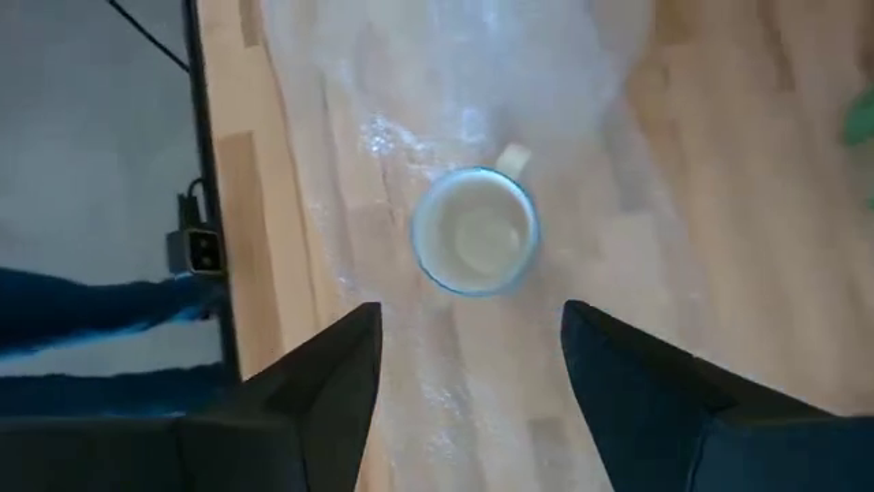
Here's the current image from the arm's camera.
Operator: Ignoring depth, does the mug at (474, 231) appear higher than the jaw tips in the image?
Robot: yes
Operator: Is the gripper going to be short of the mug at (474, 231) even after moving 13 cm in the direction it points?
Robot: yes
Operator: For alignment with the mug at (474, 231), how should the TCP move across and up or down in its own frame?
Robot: 2.3 cm right and 7.1 cm down
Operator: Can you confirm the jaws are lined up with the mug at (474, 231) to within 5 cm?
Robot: no
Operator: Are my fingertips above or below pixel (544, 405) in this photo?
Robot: above
